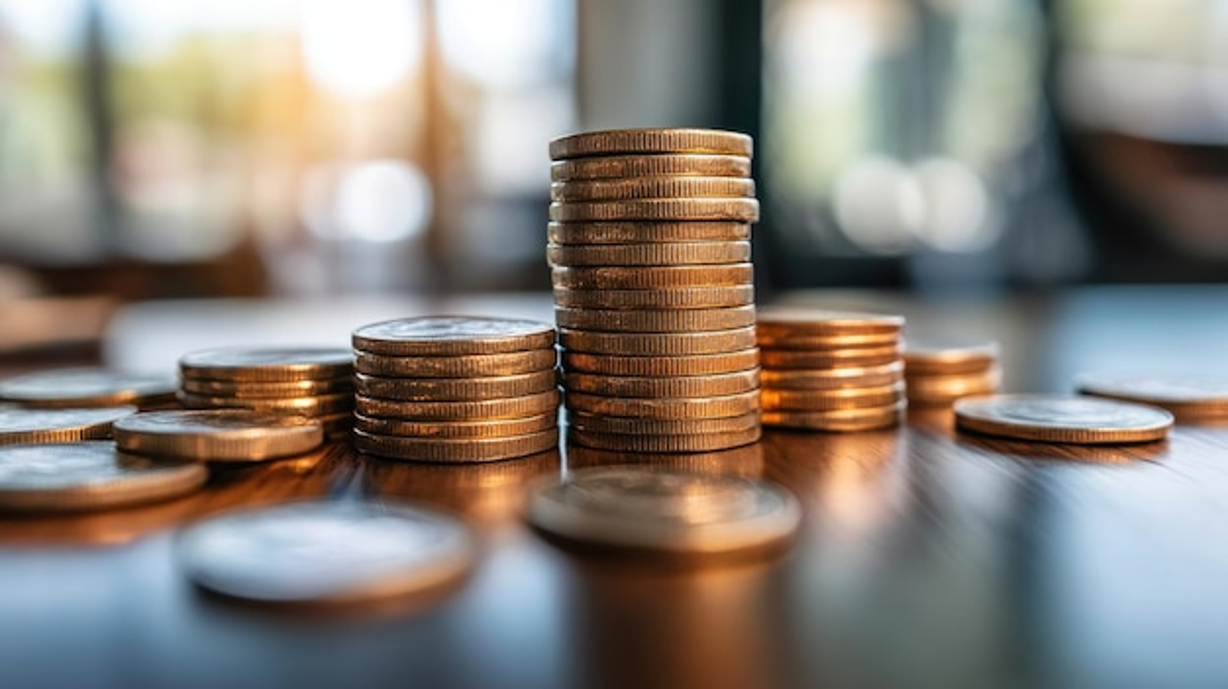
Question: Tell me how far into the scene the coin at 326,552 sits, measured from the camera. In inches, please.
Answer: 5.5 in

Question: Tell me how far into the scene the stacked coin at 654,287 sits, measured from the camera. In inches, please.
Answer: 7.2 in

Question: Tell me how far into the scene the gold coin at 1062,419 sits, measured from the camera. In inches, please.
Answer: 7.6 in

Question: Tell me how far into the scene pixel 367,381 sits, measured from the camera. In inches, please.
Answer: 7.2 in

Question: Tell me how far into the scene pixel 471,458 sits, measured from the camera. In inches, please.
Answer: 7.0 in

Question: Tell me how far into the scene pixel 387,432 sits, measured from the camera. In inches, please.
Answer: 7.1 in

